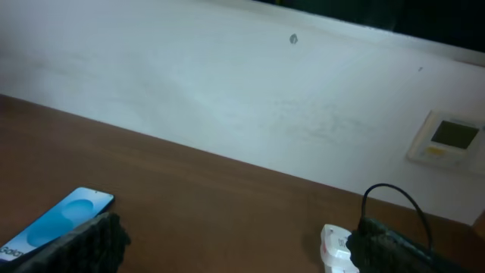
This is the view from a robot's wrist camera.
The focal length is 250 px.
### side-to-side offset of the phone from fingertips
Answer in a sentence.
Centering the tool tip on the phone calls for a sideways translation of 27.0 centimeters to the left.

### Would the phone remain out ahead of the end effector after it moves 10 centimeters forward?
Yes

